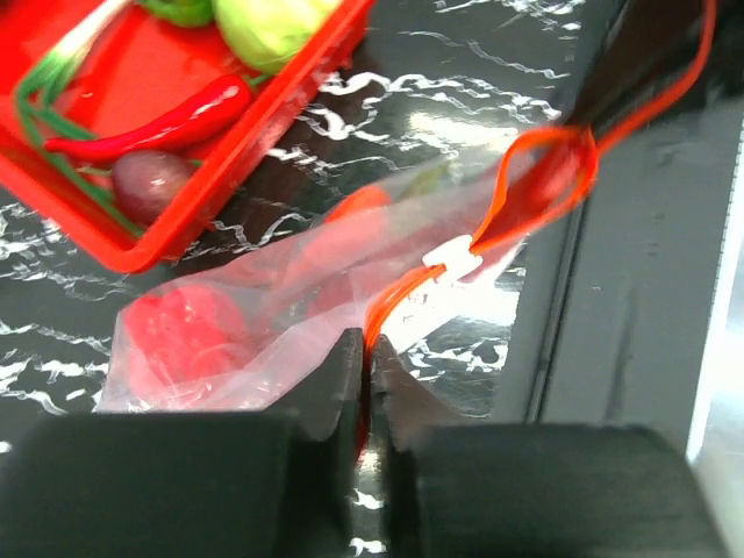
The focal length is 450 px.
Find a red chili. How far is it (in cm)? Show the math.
Pixel: (217, 105)
Opposite edges: (76, 158), (252, 94)
Apparent size = sqrt((252 - 76)^2 + (158 - 94)^2) = 187 px
Physical size: about 14.1 cm
Depth = focal length * physical size / apparent size = 450 * 14.1 / 187 = 33.9 cm
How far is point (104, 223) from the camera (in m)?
0.321
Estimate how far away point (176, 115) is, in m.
0.339
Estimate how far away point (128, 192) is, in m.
0.314
